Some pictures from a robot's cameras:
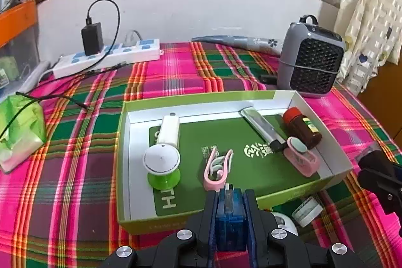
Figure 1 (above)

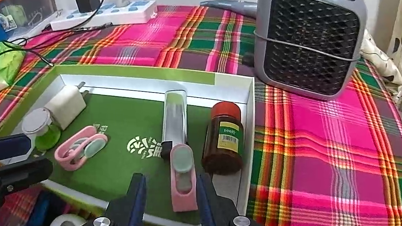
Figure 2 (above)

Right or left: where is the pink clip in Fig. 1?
right

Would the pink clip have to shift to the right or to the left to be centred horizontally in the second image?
right

